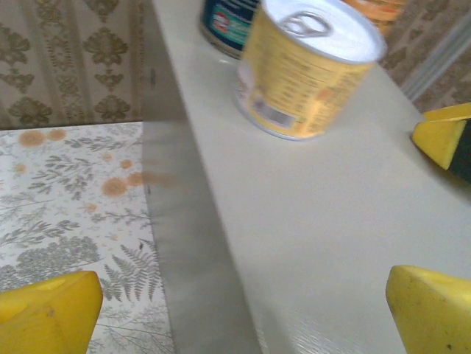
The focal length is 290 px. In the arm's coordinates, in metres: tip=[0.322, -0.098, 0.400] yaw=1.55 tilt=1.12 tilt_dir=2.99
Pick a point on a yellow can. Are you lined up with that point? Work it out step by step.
Yellow can: at (310, 51)
Spot straight below the gripper: (221, 308)
Error right in the image ~ 0.029 m
Error up in the image ~ 0.107 m
Image right, in the arm's axes = (cos(yaw), sin(yaw)) = (cos(1.55), sin(1.55)) = (0.021, 1.000)
Image up, in the arm's axes = (-sin(yaw), cos(yaw)) = (-1.000, 0.021)
Move = error right * image right + error up * image up = 0.029 * (0.021, 1.000) + 0.107 * (-1.000, 0.021) = (-0.106, 0.031) m
Target = tip + move = (0.322, -0.098) + (-0.106, 0.031) = (0.216, -0.067) m
Distance to move = sqrt((-0.106)**2 + 0.031**2) = 0.110 m
Lined up (within 0.02 m)? 0.110 >= 0.02, so no
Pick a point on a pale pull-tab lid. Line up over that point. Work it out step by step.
Pale pull-tab lid: at (296, 25)
Spot straight below the gripper: (221, 308)
Error right in the image ~ 0.022 m
Error up in the image ~ 0.125 m
Image right, in the arm's axes = (cos(yaw), sin(yaw)) = (cos(1.55), sin(1.55)) = (0.021, 1.000)
Image up, in the arm's axes = (-sin(yaw), cos(yaw)) = (-1.000, 0.021)
Move = error right * image right + error up * image up = 0.022 * (0.021, 1.000) + 0.125 * (-1.000, 0.021) = (-0.125, 0.025) m
Target = tip + move = (0.322, -0.098) + (-0.125, 0.025) = (0.197, -0.073) m
Distance to move = sqrt((-0.125)**2 + 0.025**2) = 0.127 m
Lined up before the move (within 0.02 m)? 0.127 >= 0.02, so no
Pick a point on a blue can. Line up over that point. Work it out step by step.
Blue can: at (226, 18)
Spot straight below the gripper: (221, 308)
Error right in the image ~ -0.010 m
Error up in the image ~ 0.184 m
Image right, in the arm's axes = (cos(yaw), sin(yaw)) = (cos(1.55), sin(1.55)) = (0.021, 1.000)
Image up, in the arm's axes = (-sin(yaw), cos(yaw)) = (-1.000, 0.021)
Move = error right * image right + error up * image up = -0.010 * (0.021, 1.000) + 0.184 * (-1.000, 0.021) = (-0.184, -0.006) m
Target = tip + move = (0.322, -0.098) + (-0.184, -0.006) = (0.138, -0.104) m
Distance to move = sqrt((-0.184)**2 + (-0.006)**2) = 0.184 m
Lined up before the move (within 0.02 m)? 0.184 >= 0.02, so no
